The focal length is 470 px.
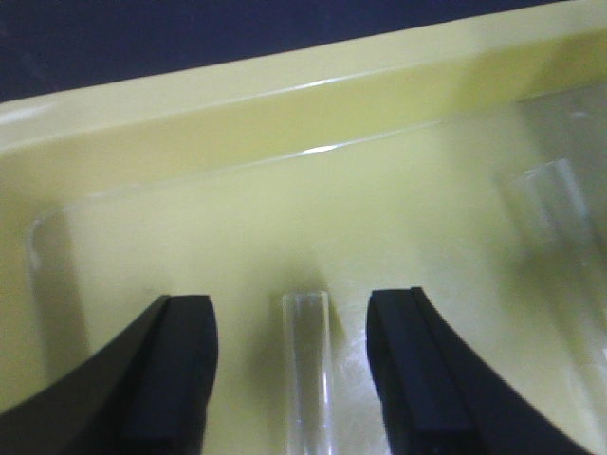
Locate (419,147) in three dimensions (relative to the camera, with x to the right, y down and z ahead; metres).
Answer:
(0.053, -0.025, 0.197)

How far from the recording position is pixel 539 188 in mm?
200

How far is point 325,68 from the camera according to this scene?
0.163 metres

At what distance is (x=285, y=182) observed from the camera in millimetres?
185

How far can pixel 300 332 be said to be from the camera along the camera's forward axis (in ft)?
0.556

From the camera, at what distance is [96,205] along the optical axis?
0.560 feet

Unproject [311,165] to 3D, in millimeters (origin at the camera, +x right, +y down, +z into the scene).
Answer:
(7, -17, 189)

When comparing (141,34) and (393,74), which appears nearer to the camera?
(393,74)

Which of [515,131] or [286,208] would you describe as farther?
[515,131]

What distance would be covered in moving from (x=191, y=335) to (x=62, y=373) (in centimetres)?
9.1

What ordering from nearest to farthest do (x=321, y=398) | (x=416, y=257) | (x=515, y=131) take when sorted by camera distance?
1. (x=321, y=398)
2. (x=416, y=257)
3. (x=515, y=131)

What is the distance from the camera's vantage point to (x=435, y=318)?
0.096 m

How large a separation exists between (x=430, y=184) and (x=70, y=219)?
0.139 metres

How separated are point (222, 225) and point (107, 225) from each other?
41 mm

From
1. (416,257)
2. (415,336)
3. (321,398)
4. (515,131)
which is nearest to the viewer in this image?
(415,336)

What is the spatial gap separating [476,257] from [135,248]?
0.132 m

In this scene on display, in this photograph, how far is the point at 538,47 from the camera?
0.176 m

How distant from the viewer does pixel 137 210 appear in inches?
6.82

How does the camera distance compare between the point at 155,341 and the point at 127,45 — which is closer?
the point at 155,341

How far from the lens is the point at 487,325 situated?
0.182 metres

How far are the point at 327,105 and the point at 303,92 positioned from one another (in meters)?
0.014

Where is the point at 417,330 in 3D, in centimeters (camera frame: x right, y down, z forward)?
(2.4, 2.4, 9.1)

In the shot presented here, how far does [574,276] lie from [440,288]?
0.056m
